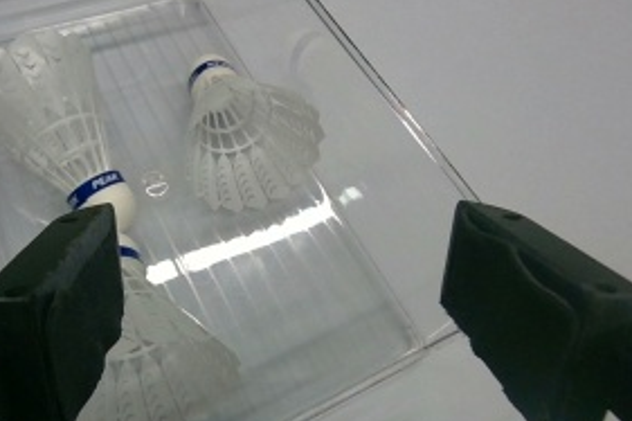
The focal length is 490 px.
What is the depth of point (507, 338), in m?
0.087
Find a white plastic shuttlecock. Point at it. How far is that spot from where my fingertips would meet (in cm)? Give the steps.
Where the fingertips would meet: at (271, 233), depth ≈ 10.8 cm
White plastic shuttlecock: at (255, 131), depth ≈ 24.5 cm
Ahead = object depth - fingertip depth = 24.5 - 10.8 = 13.7 cm
Right of the fingertips ≈ -0.2 cm
Down from the fingertips ≈ -5.7 cm
Distance = sqrt(ahead^2 + right^2 + down^2) = sqrt(13.7^2 + (-0.2)^2 + (-5.7)^2) = 14.8 cm
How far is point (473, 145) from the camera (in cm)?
27.7
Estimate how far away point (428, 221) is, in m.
0.249
